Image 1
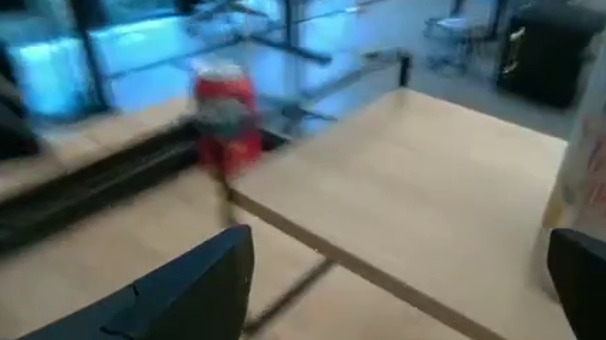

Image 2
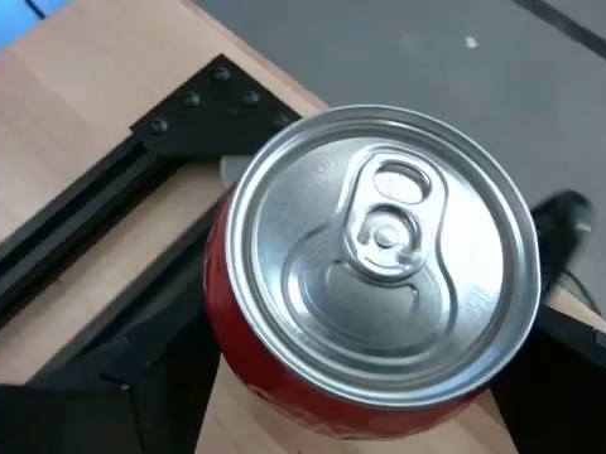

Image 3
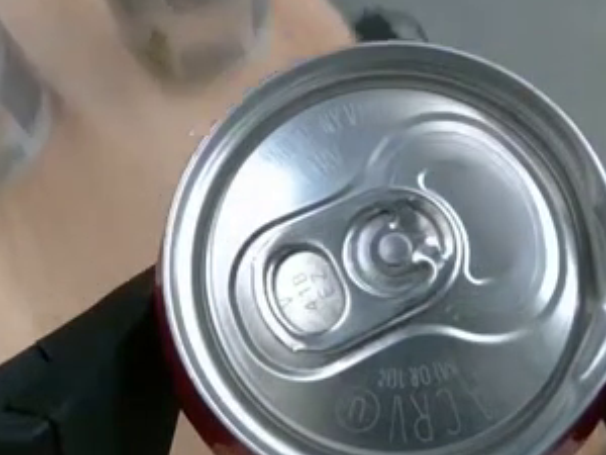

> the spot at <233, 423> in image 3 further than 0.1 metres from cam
no
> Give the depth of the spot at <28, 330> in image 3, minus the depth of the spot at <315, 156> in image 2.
0.141 metres
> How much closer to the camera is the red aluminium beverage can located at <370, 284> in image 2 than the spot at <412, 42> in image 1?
3.521 metres
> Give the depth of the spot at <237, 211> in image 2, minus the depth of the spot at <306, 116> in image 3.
-0.020 metres
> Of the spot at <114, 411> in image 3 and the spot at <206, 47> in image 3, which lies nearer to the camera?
the spot at <114, 411> in image 3
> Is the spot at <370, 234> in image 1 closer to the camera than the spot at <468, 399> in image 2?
no
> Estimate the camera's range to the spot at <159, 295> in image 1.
approximately 0.074 metres
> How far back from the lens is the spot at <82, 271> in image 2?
approximately 0.190 metres
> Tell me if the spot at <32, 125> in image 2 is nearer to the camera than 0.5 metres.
yes
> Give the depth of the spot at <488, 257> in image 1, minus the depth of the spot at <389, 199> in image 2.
0.152 metres
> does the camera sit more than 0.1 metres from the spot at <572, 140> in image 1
yes
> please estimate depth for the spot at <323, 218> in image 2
approximately 0.071 metres
